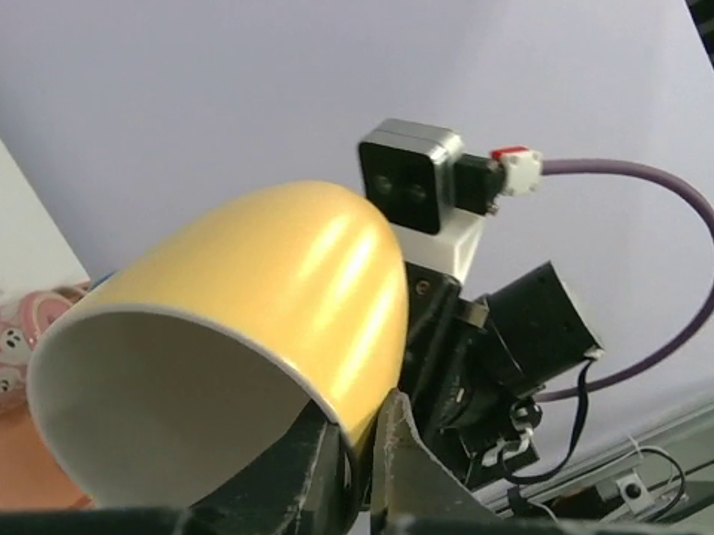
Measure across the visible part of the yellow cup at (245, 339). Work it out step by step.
Physical span ~ 9.7 cm
Edges: (32, 409), (406, 288)
Span in pixels = sqrt((406 - 32)**2 + (409 - 288)**2) = 393 px
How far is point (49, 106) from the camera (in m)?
0.844
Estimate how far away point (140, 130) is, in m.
0.847
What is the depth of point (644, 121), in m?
0.802
